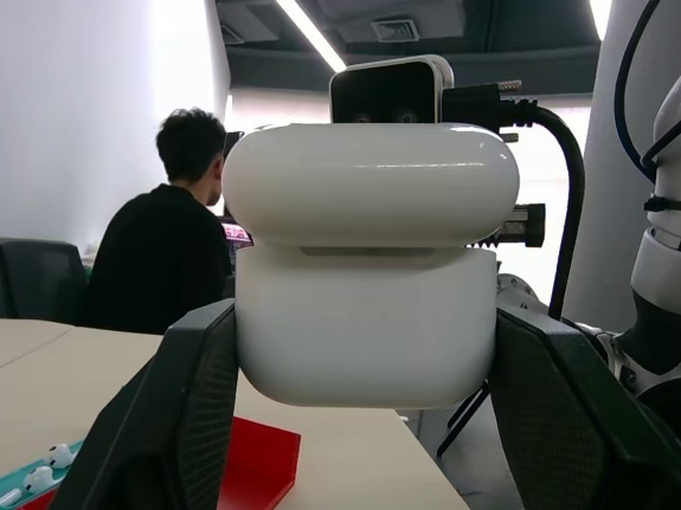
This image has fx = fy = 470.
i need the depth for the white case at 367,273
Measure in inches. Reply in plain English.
I'd say 3.4 in.
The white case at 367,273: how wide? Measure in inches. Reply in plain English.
Probably around 1.9 in.
